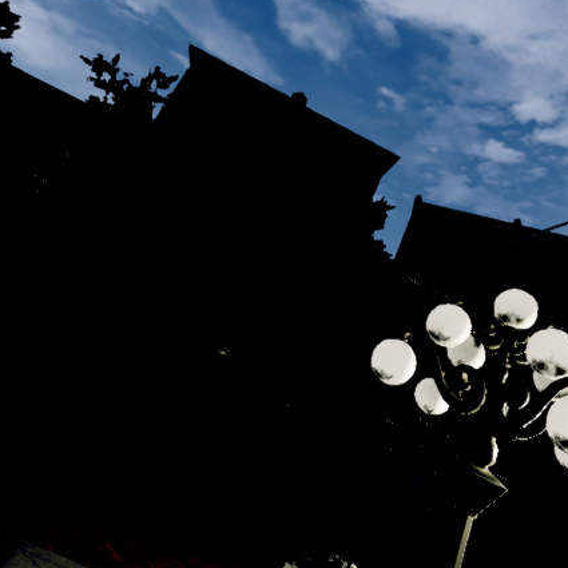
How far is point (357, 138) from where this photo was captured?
20884mm

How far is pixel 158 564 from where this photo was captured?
6165mm

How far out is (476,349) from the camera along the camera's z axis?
286 cm

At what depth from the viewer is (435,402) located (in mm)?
3033

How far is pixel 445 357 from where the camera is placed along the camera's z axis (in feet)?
50.9

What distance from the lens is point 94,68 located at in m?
13.2
